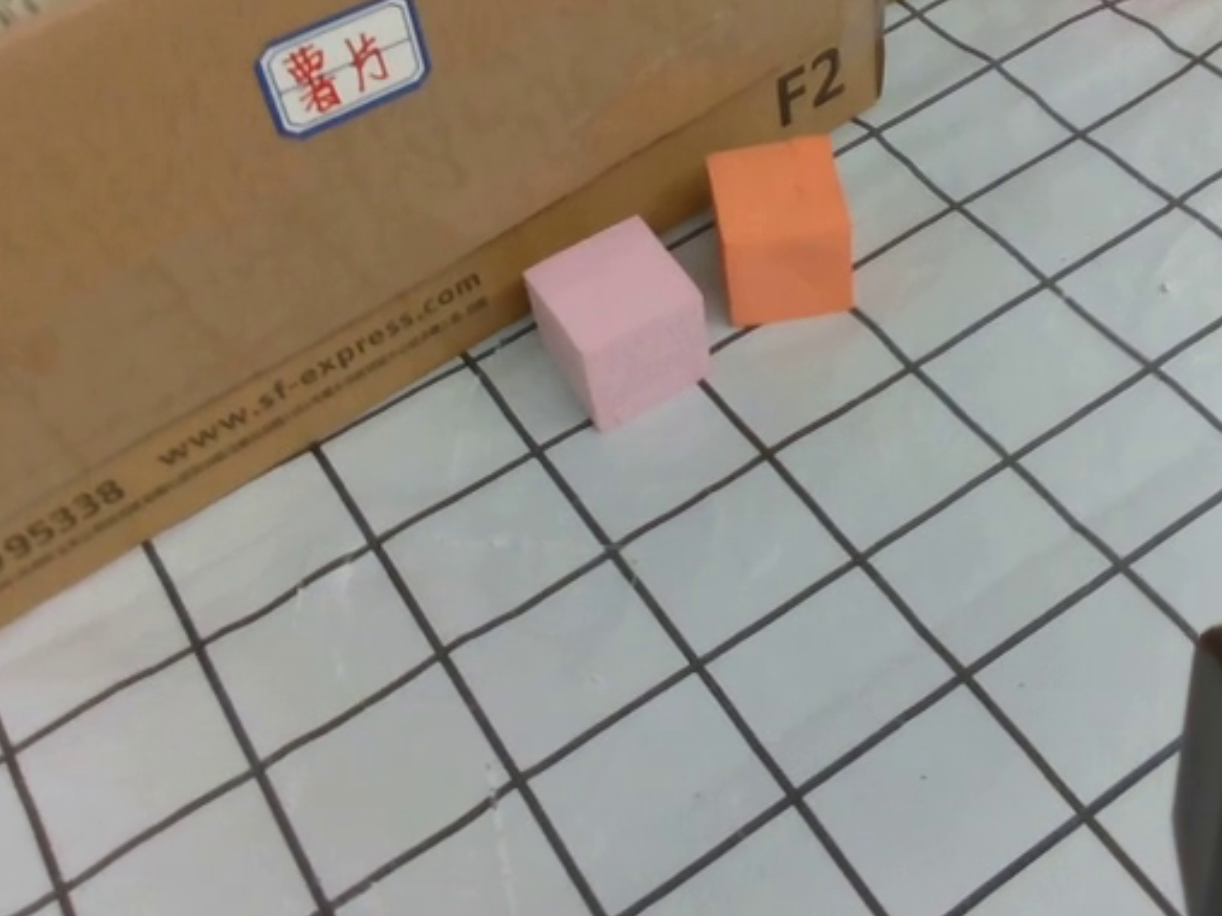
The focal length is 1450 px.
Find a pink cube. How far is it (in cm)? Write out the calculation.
Pixel: (615, 302)
Edge pixels: (581, 241), (665, 399)
Size in the image = √((665 − 581)² + (399 − 241)²) = 179 px
Physical size ≈ 4.8 cm
Depth = focal length × physical size ÷ size in the image = 1450 × 4.8 ÷ 179 = 38.9 cm
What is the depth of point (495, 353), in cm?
41.5
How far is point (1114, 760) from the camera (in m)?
0.324
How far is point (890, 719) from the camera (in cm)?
33.5
